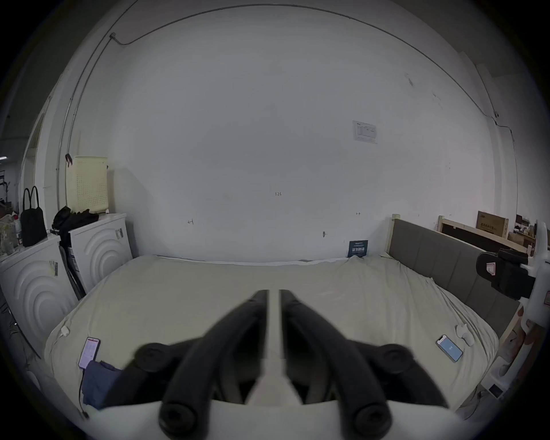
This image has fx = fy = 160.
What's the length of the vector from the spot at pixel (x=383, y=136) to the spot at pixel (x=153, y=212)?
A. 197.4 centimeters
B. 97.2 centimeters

A

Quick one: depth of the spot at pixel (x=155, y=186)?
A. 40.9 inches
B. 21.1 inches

A

